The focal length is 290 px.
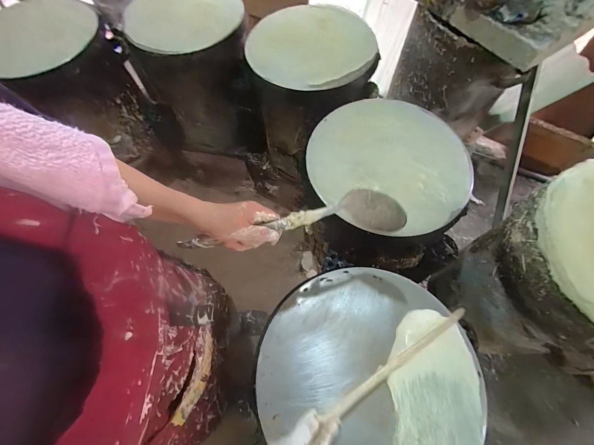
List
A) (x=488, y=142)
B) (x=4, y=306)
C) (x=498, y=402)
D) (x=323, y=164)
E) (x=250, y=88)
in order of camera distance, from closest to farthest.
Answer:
(x=4, y=306) → (x=323, y=164) → (x=250, y=88) → (x=498, y=402) → (x=488, y=142)

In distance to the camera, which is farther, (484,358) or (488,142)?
(488,142)

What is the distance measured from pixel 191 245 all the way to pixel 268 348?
0.799ft

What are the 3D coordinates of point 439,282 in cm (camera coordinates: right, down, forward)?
(48.3, 20.4, 98.3)

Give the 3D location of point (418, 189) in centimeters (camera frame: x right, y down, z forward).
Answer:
(27.5, -7.6, 65.7)

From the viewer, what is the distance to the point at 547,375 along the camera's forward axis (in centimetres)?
128.4

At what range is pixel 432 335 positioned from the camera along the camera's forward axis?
1.688 ft

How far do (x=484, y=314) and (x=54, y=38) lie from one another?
1.67 meters

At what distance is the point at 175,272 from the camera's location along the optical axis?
0.52m

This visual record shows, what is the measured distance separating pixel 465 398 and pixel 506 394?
961mm

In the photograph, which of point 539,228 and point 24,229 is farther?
point 539,228

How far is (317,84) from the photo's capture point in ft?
2.61

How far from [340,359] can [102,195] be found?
46.6 centimetres

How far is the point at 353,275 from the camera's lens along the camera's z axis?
1.924 ft

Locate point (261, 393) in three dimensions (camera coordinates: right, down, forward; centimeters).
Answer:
(-6.3, 29.7, 50.7)

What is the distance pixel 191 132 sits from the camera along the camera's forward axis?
1.25 meters

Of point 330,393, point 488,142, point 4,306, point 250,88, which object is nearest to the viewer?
point 4,306

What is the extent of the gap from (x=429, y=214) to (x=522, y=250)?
7.79 inches

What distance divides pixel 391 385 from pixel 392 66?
144.9 cm

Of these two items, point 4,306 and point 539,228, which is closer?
point 4,306

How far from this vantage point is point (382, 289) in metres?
0.57

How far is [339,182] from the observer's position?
679 mm

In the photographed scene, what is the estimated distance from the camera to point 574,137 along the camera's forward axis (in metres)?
1.25
